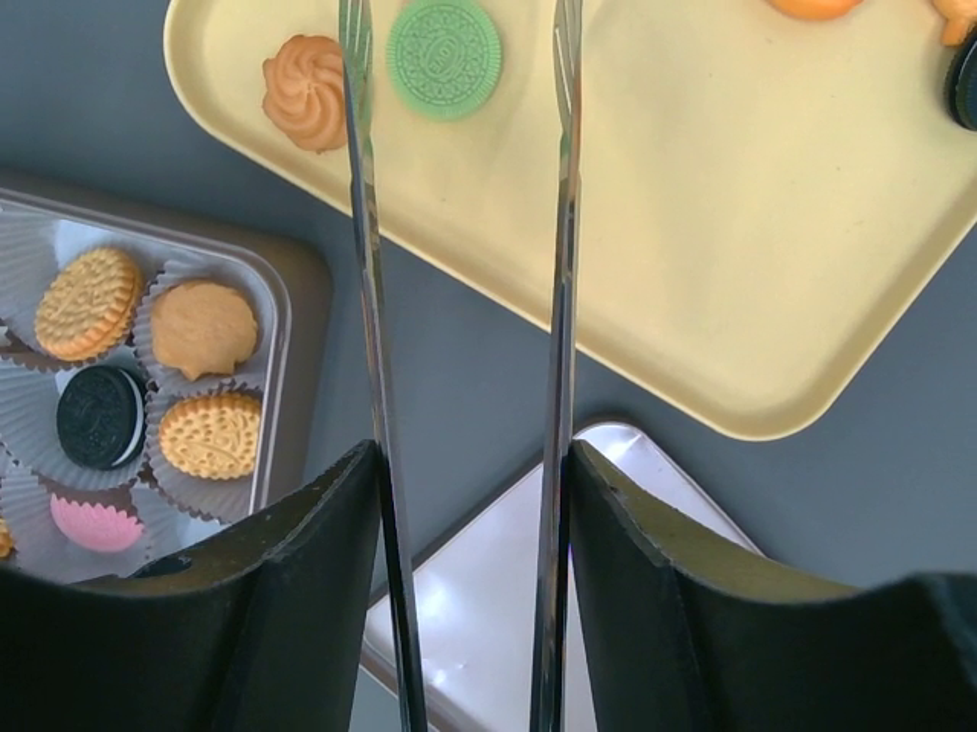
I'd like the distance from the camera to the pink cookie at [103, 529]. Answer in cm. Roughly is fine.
27 centimetres.
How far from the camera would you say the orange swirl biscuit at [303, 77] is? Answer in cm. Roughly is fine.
22 centimetres.
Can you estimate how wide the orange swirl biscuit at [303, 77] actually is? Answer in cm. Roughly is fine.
3 centimetres.
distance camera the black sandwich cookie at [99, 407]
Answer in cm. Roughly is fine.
26 centimetres.
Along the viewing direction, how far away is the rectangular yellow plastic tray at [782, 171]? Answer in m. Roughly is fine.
0.24 metres.
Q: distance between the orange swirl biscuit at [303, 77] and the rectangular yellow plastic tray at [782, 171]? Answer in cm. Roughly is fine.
19 centimetres.
